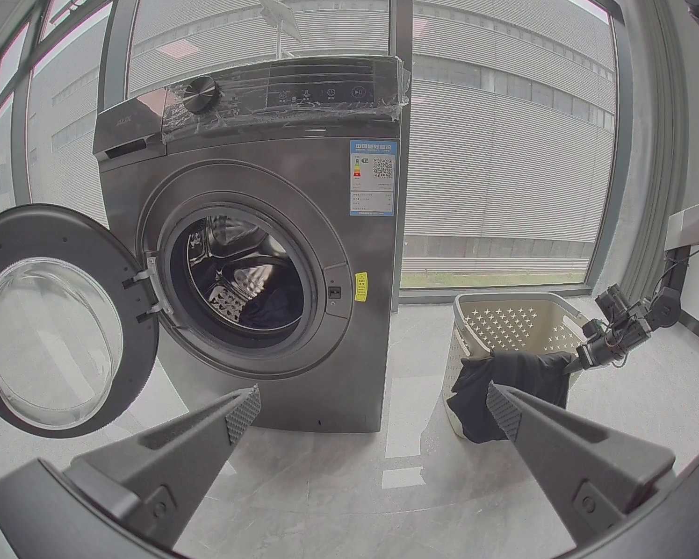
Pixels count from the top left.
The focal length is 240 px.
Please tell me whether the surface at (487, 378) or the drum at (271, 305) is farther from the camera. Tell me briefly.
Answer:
the drum at (271, 305)
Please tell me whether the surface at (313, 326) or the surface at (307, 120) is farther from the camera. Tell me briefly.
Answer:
the surface at (313, 326)
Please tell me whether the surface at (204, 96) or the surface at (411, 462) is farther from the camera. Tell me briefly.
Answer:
the surface at (411, 462)
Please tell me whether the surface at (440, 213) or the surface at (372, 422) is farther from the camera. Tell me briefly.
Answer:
the surface at (440, 213)
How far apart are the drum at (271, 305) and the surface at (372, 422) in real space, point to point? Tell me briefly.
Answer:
They're about 40.5 centimetres apart.
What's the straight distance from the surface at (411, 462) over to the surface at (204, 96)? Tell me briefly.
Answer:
Roughly 87.2 centimetres.
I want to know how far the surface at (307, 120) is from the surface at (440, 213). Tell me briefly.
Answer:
~95.4 centimetres
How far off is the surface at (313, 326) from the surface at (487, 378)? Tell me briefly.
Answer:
Roughly 35.7 centimetres in a straight line.
